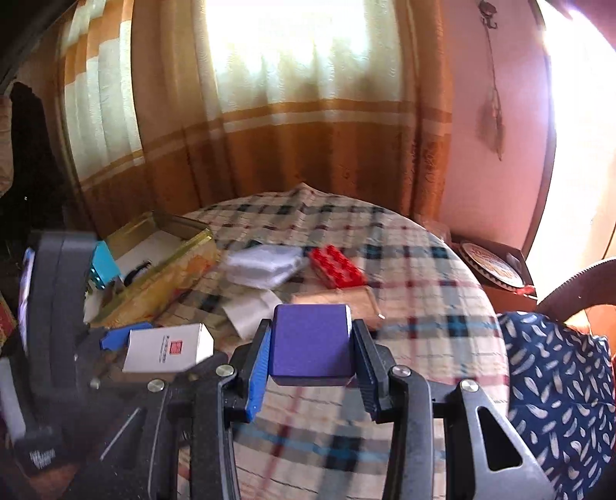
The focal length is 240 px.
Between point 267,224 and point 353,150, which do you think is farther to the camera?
point 353,150

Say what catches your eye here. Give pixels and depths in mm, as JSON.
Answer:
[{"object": "purple block", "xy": [310, 340], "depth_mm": 104}]

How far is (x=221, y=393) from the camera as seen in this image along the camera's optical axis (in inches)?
2.57

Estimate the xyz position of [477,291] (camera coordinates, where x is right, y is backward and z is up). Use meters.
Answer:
(0.168, -0.194, -0.027)

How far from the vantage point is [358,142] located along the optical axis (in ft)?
1.890

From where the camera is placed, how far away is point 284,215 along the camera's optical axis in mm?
376

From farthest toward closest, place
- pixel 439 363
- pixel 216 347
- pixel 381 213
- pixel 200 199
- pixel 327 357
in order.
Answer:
pixel 200 199
pixel 381 213
pixel 216 347
pixel 439 363
pixel 327 357

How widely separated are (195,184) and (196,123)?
0.222m

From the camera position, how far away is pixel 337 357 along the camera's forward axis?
0.321ft

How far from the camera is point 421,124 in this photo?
1.475ft

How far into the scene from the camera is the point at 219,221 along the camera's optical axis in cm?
38.8

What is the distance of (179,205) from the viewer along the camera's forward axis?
72.7cm

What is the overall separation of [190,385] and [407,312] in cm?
18.1

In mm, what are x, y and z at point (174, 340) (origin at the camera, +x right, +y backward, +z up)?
(-102, -150, -56)

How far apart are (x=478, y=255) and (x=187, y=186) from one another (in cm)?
98.3

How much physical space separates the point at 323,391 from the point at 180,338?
0.112m

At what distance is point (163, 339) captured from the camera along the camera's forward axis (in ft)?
0.493

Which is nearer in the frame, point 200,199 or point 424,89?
point 424,89
